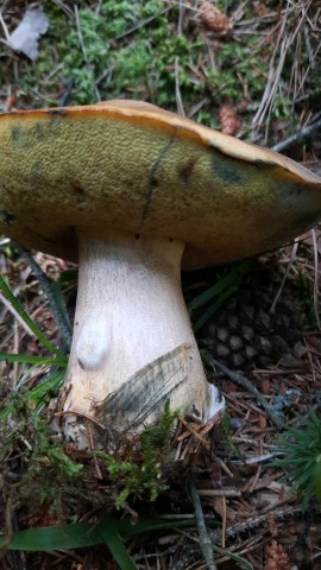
The pine cone at (255, 331) or point (124, 217): which one is farther away from the camera?
Options: the pine cone at (255, 331) | point (124, 217)
Answer: the pine cone at (255, 331)
Is the twig at (50, 297) set back farther from the camera than the white mushroom stem at (133, 336)?
Options: Yes | No
Answer: Yes
Find the distance between the small stick at (247, 386) and the camera.
Options: 28 inches | 14 inches
Answer: 14 inches
I'd like the distance from the camera to point (108, 254).
Options: 13 inches | 20 inches
Answer: 13 inches
distance camera point (230, 462)
Options: 28 inches | 62 inches | 13 inches | 6 inches
Answer: 13 inches
